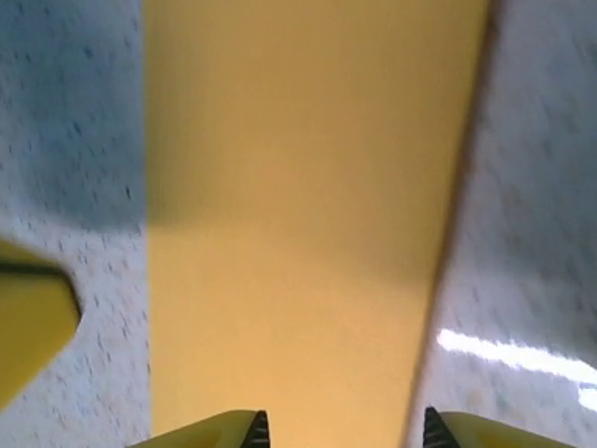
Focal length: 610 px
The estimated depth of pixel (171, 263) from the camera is 0.178 meters.
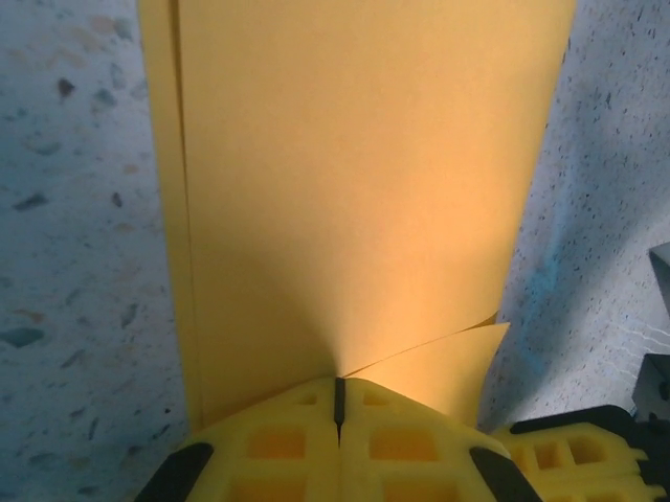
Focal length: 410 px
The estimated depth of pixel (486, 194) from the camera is 0.109 meters.
